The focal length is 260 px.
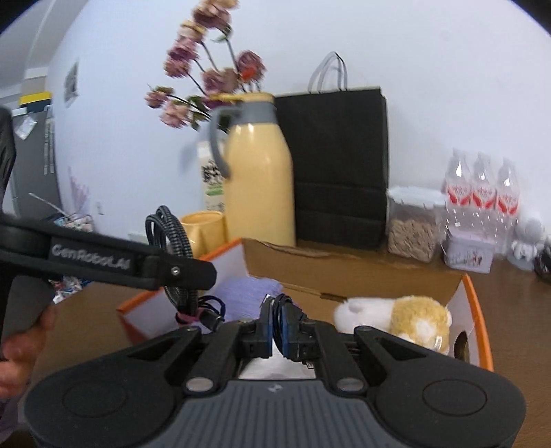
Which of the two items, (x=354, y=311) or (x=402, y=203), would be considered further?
(x=402, y=203)

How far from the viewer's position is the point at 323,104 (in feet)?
1.505

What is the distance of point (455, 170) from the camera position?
43.6 centimetres

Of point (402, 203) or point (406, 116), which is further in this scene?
point (406, 116)

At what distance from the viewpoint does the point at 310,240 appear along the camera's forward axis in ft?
1.878

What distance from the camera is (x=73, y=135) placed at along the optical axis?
4.341 ft

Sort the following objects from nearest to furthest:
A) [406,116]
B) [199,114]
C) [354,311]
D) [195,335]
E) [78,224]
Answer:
[195,335], [354,311], [406,116], [199,114], [78,224]

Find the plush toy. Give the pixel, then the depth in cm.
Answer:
(396, 317), 22.5 cm

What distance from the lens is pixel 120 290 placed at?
39.6cm

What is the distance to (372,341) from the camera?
0.254 feet

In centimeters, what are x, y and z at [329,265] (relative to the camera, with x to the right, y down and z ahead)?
(7.1, 2.2, 34.0)

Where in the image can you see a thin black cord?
(277,319)

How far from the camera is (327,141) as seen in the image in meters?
0.485

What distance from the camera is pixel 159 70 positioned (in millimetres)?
750

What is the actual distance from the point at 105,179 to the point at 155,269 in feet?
4.858

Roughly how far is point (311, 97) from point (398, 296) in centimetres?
42.3

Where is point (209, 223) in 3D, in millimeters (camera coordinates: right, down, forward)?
(-128, -48, 480)

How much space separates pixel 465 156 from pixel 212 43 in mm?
788

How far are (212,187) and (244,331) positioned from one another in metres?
0.539
